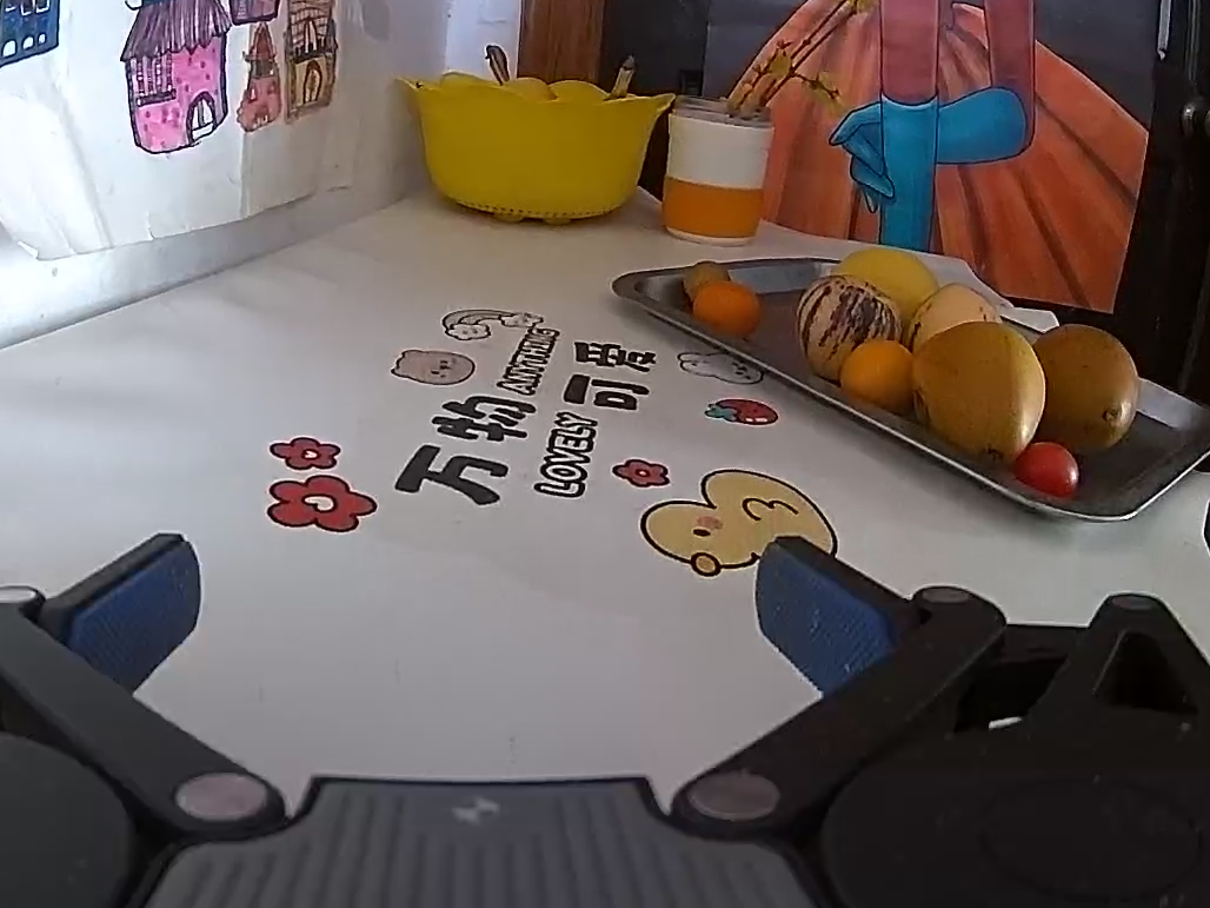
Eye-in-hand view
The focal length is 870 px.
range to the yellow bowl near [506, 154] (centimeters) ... 61
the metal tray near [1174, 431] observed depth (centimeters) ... 31
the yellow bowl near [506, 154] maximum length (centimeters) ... 16
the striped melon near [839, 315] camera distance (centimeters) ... 35
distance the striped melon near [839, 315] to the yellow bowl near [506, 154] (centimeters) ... 32
